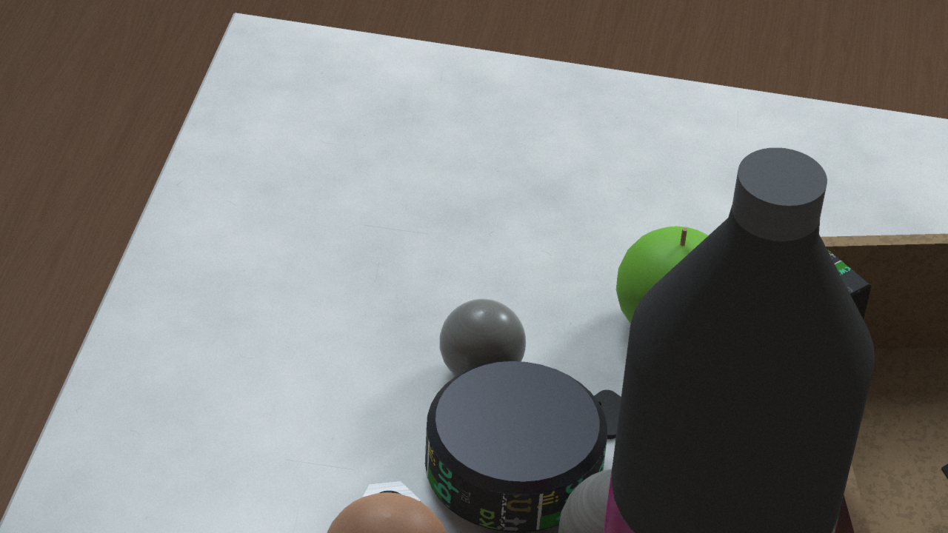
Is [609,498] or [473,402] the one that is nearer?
[609,498]

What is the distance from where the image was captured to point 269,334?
1105 mm

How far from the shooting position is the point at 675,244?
3.558ft

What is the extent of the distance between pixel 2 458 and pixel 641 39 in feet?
2.775

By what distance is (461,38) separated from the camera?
2301mm

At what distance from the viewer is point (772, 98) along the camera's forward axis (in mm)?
1265

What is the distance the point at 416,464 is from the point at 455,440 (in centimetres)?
4.2

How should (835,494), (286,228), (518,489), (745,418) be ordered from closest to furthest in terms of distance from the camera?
(745,418) → (835,494) → (518,489) → (286,228)

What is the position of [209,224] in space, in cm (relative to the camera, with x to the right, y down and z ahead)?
(-14.1, -2.2, 116.4)

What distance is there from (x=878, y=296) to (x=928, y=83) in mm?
1242

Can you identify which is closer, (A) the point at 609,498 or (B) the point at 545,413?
(A) the point at 609,498

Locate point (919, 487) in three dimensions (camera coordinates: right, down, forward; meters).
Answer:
(0.213, 0.106, 1.044)

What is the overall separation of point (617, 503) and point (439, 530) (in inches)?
5.88

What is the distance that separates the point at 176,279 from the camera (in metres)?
1.132

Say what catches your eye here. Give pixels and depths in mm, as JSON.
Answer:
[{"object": "can", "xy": [512, 444], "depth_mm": 1010}]

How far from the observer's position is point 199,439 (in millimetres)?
1051

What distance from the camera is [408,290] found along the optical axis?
1.133 meters

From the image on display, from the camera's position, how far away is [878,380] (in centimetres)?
109.6
